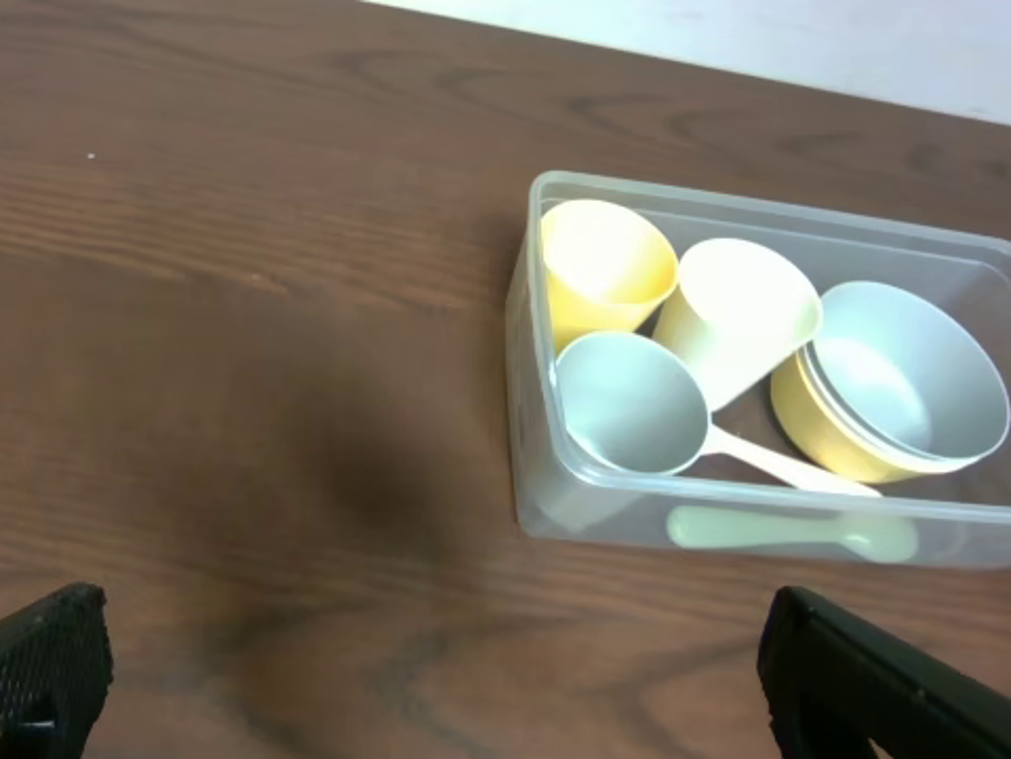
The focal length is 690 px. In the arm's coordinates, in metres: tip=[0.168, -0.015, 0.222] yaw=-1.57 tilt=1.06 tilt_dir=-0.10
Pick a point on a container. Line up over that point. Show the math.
Container: at (1003, 513)
Spot straight below the gripper: below the image
Offset right in the image ≈ 0.284 m
Offset up in the image ≈ 0.095 m
Image right, in the arm's axes = (cos(yaw), sin(yaw)) = (cos(-1.57), sin(-1.57)) = (0.001, -1.000)
Image up, in the arm's axes = (-sin(yaw), cos(yaw)) = (1.000, 0.001)
Move = offset right × image right + offset up × image up = 0.284 × (0.001, -1.000) + 0.095 × (1.000, 0.001) = (0.095, -0.284) m
Goal = tip + move = (0.168, -0.015) + (0.095, -0.284) = (0.263, -0.299) m
Distance to move = √(0.095² + (-0.284)²) = 0.299 m
Lined up before moving (within 0.02 m)? 0.299 ≥ 0.02, so no
